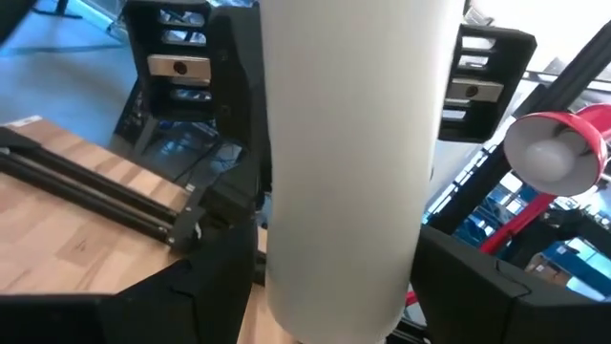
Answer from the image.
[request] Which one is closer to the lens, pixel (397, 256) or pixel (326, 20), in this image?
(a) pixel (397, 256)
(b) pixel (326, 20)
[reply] b
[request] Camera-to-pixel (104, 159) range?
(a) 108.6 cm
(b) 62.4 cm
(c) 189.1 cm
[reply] b
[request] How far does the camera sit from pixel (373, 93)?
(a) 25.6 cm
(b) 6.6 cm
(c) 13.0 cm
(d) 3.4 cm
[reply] b
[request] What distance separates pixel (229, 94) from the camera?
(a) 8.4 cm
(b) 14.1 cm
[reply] b
